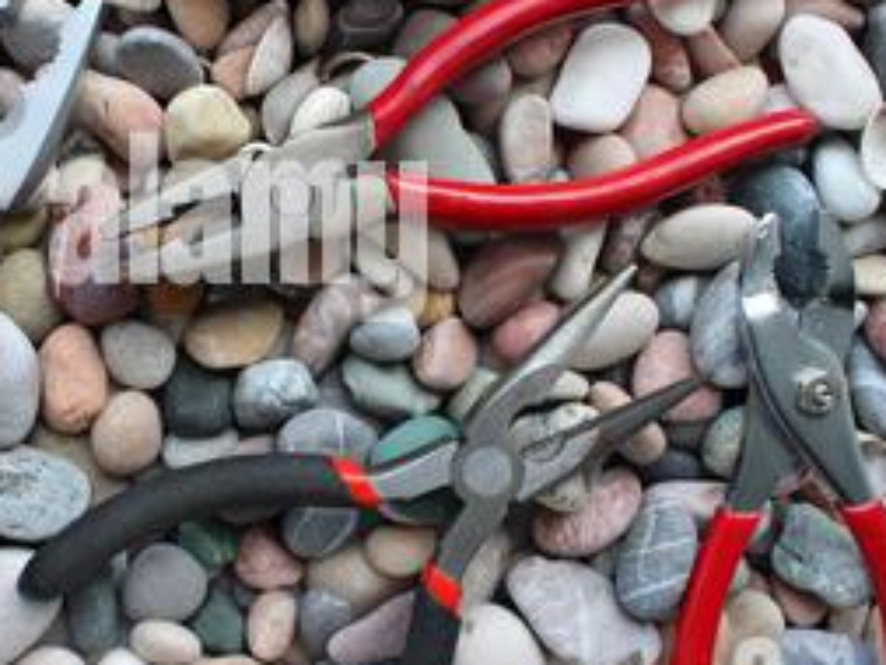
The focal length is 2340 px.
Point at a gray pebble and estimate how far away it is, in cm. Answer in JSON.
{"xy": [656, 561], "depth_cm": 46.9}
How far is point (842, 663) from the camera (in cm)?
47.8
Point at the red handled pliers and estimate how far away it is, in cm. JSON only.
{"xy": [435, 82], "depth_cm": 46.6}
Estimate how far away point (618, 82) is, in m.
0.48
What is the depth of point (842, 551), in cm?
47.8
